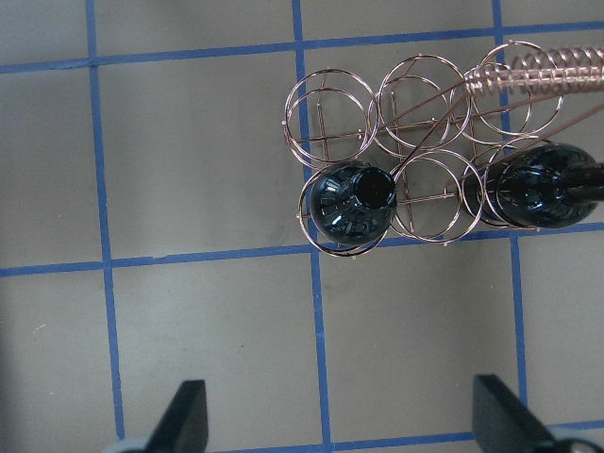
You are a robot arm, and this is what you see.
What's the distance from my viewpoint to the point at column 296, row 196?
about 517 mm
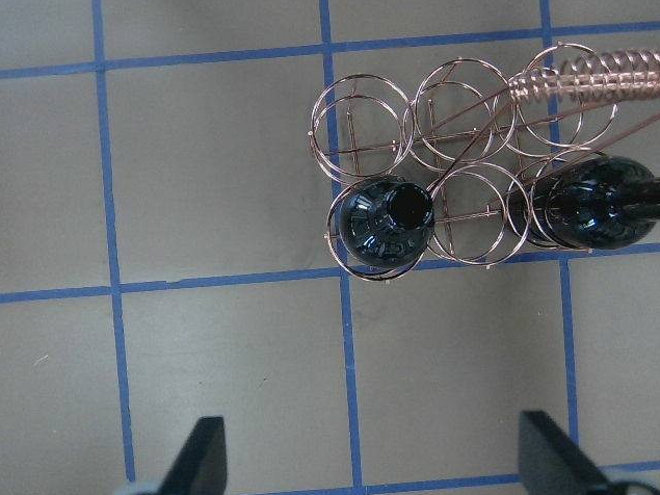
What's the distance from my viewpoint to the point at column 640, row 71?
about 193 mm
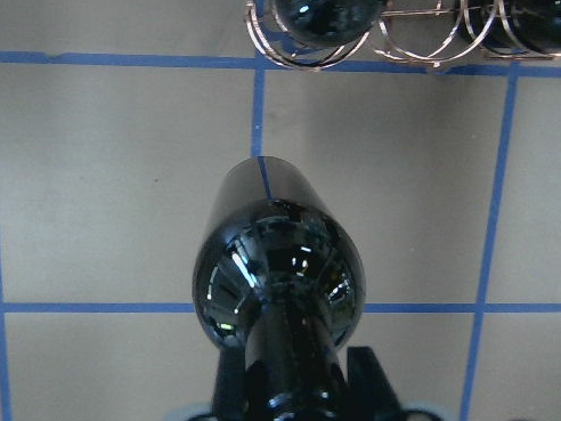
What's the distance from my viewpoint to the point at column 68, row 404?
about 546 mm
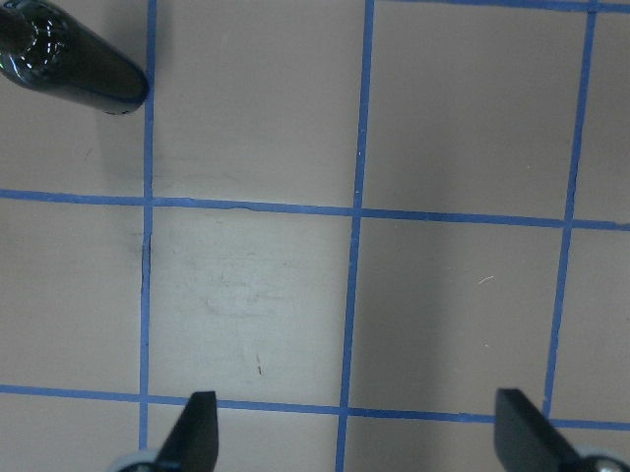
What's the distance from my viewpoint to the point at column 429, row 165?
about 515 mm
